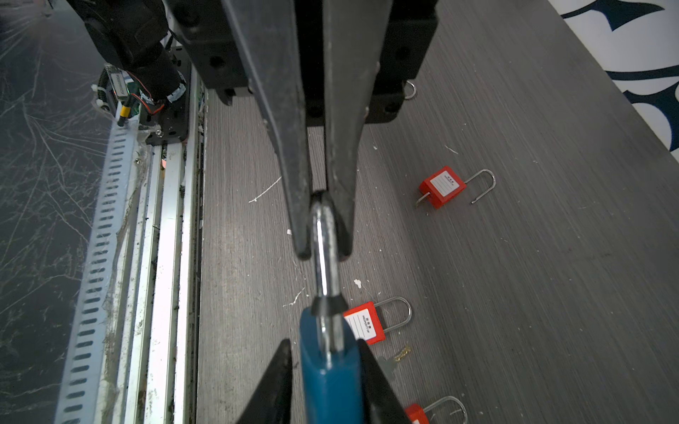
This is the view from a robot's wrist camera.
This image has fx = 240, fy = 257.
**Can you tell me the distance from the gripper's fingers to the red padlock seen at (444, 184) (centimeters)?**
29.0 centimeters.

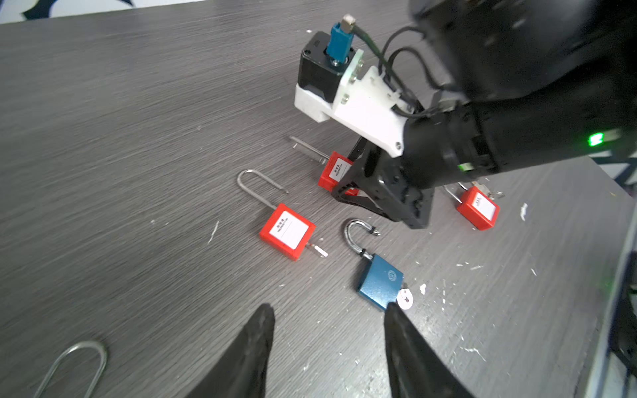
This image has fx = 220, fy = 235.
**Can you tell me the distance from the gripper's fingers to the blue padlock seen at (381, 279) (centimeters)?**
16.0 centimeters.

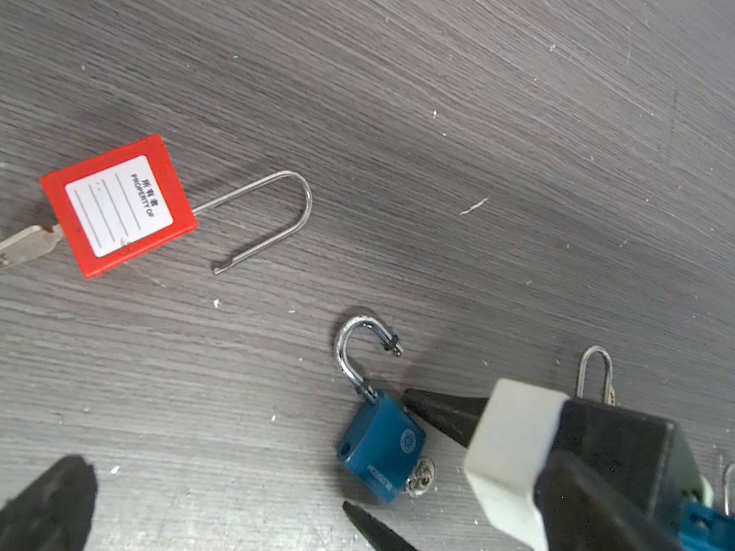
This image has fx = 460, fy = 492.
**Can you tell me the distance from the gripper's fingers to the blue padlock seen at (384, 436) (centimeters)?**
14.4 centimeters.

